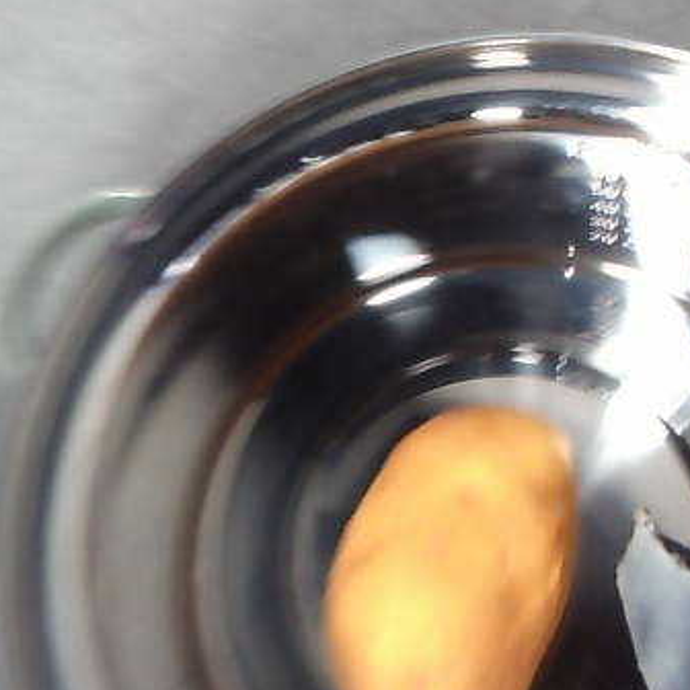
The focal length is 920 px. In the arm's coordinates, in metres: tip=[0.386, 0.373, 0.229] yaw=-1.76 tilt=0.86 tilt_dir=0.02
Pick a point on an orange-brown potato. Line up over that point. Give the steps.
Orange-brown potato: pixel (450, 578)
Spot straight below the gripper: (397, 663)
Error right in the image ~ 0.015 m
Error up in the image ~ 0.019 m
Image right, in the arm's axes = (cos(yaw), sin(yaw)) = (cos(-1.76), sin(-1.76)) = (-0.188, -0.982)
Image up, in the arm's axes = (-sin(yaw), cos(yaw)) = (0.982, -0.188)
Move = error right * image right + error up * image up = 0.015 * (-0.188, -0.982) + 0.019 * (0.982, -0.188) = (0.016, -0.018) m
Target = tip + move = (0.386, 0.373) + (0.016, -0.018) = (0.402, 0.355) m
Length of the move = sqrt(0.016**2 + (-0.018)**2) = 0.024 m
Lined up already (within 0.02 m)? 0.024 >= 0.02, so no
